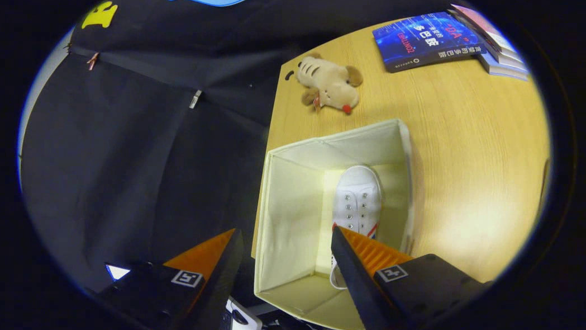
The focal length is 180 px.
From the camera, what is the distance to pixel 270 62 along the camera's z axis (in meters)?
0.722

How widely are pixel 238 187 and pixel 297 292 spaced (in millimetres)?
802

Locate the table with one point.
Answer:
(472,152)

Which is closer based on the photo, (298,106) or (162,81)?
(298,106)

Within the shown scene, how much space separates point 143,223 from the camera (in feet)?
2.052

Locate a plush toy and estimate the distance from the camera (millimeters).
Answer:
[330, 85], 371 millimeters

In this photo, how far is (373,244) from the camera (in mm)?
111

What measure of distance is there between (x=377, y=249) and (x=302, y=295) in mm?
230

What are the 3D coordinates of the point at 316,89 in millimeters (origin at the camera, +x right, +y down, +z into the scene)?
(56, -202, 392)

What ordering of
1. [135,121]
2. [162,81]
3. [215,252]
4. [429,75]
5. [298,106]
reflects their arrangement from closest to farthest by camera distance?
1. [215,252]
2. [429,75]
3. [298,106]
4. [135,121]
5. [162,81]

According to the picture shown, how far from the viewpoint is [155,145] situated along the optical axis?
701 mm

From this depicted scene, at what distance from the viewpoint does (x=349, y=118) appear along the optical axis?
390mm

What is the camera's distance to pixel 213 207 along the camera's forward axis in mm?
876

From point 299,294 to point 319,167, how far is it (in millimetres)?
276

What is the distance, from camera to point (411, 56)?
0.808 ft

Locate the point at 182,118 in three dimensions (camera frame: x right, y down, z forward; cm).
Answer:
(-56.6, -27.0, 79.5)

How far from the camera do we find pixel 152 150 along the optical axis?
69.2 centimetres

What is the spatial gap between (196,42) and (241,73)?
308 millimetres

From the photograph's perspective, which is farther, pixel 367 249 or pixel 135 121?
pixel 135 121
